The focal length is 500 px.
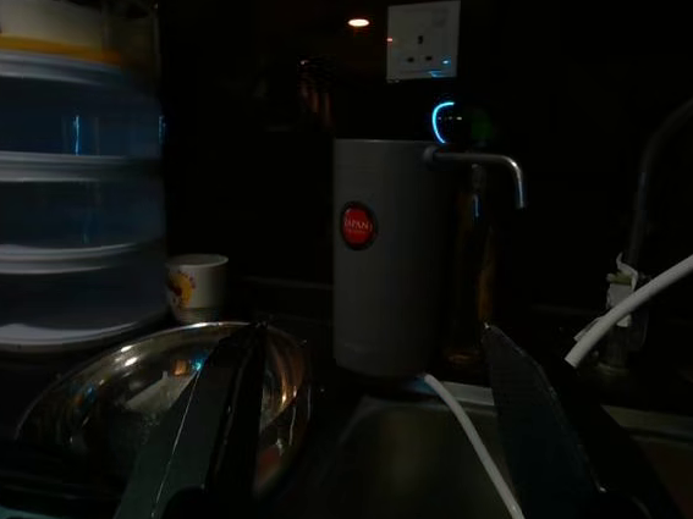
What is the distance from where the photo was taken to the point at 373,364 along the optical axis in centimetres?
51.3

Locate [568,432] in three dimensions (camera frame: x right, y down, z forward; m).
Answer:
(0.034, 0.026, 0.075)

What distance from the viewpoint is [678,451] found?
1.457 ft

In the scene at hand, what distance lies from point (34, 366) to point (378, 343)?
35.7 centimetres

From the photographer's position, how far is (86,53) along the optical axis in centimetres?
52.2

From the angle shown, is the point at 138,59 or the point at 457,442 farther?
the point at 138,59

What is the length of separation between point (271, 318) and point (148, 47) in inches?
14.79

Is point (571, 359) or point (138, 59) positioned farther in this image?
point (138, 59)

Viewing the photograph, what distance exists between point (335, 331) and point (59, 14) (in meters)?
0.443

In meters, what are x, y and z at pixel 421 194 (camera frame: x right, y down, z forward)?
(0.069, -0.061, 0.464)

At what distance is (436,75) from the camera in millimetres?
567

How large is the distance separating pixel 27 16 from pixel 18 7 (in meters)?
0.010

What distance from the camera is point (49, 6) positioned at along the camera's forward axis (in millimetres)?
501

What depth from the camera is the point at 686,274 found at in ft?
1.298

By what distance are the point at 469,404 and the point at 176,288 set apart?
1.243 ft

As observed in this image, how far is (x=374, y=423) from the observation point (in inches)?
19.58

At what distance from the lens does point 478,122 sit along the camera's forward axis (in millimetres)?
523

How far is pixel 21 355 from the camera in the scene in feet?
1.729

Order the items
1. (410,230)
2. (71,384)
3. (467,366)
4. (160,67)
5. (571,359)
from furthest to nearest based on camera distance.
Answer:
(160,67), (467,366), (410,230), (571,359), (71,384)

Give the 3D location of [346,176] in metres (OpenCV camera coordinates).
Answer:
(0.000, -0.081, 0.479)

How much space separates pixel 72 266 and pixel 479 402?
1.505ft

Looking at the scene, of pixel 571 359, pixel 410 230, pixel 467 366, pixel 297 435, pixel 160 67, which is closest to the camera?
pixel 297 435

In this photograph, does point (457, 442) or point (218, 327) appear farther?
point (457, 442)
